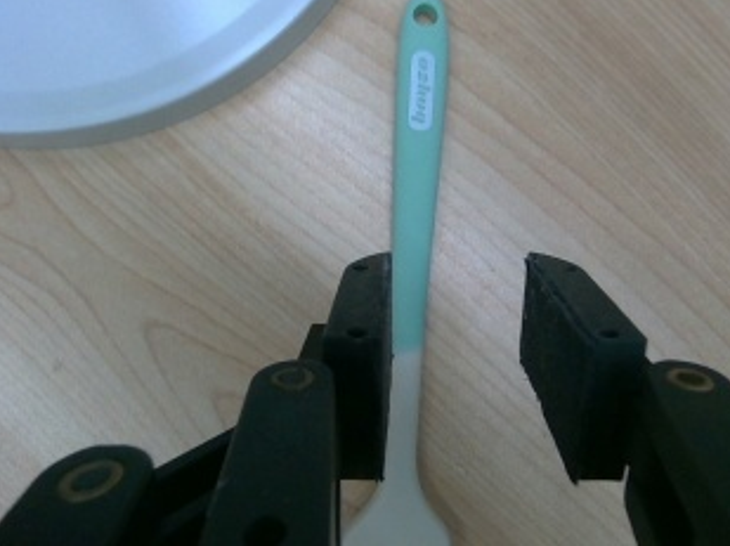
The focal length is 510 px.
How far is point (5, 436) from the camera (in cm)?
14.4
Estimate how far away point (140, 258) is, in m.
0.149
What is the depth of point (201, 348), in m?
0.149
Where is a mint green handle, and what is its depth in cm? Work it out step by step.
Location: (421, 91)
Edges: (395, 171), (437, 173)
Span in pixels = sqrt((437 - 395)^2 + (173 - 171)^2) = 42 px
Physical span: about 1.3 cm
Depth = focal length * physical span / span in pixels = 510 * 1.3 / 42 = 15.8 cm
